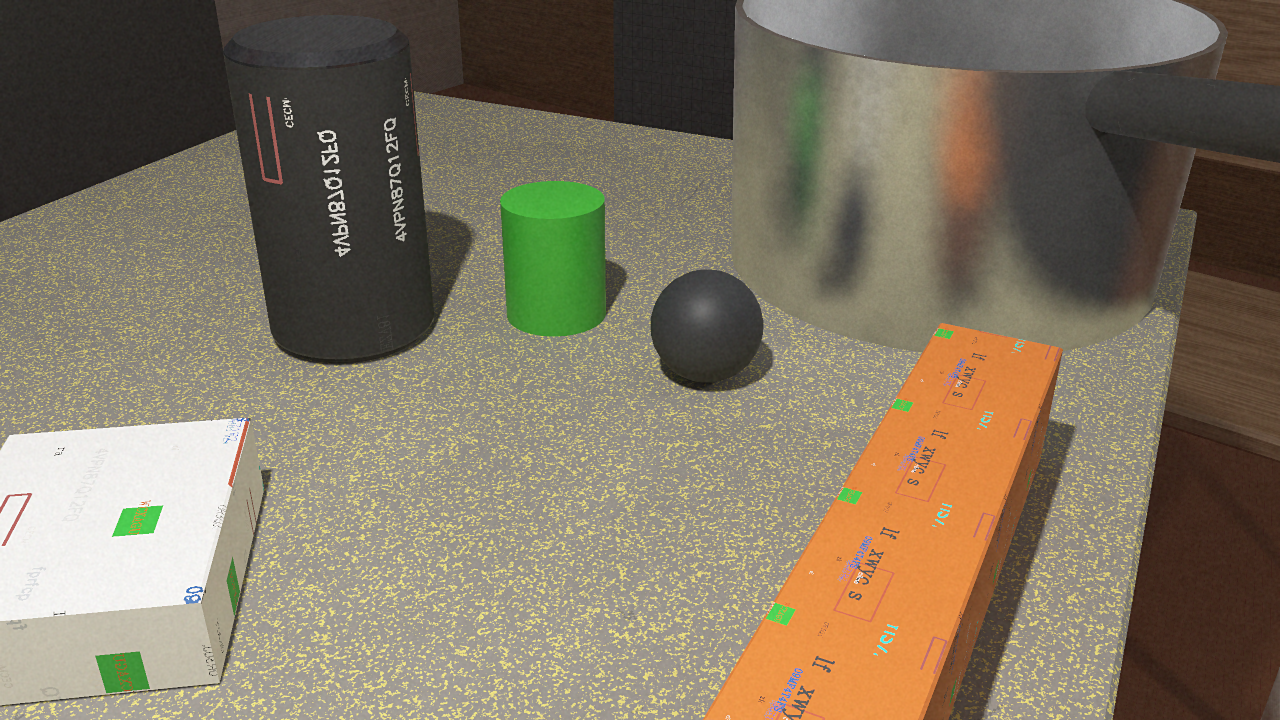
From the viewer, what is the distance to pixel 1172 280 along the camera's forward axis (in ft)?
1.729

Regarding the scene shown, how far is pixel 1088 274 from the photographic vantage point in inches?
17.78

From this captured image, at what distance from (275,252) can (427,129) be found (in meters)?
0.299

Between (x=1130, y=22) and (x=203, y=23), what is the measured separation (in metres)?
0.631

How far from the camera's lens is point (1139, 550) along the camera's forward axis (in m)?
0.358

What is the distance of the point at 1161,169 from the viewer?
0.443 metres

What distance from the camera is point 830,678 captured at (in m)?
0.247

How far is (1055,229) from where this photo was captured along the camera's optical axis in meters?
0.436

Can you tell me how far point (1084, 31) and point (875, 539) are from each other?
0.371 metres

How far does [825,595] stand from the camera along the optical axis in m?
0.270

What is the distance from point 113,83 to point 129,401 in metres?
0.440

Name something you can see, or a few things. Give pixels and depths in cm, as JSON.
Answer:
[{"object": "ball", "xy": [706, 325], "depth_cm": 41.7}, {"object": "cylinder", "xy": [554, 257], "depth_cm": 46.0}]

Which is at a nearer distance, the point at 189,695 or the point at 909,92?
the point at 189,695

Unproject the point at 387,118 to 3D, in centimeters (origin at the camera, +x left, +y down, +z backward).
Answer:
(9.1, -8.7, -41.9)

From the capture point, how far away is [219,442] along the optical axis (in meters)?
0.354

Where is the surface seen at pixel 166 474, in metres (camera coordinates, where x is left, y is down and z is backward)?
(0.138, 0.033, -0.338)

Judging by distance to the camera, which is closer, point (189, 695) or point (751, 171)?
point (189, 695)

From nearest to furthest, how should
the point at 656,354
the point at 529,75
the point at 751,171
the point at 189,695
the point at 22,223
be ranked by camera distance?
1. the point at 189,695
2. the point at 656,354
3. the point at 751,171
4. the point at 22,223
5. the point at 529,75
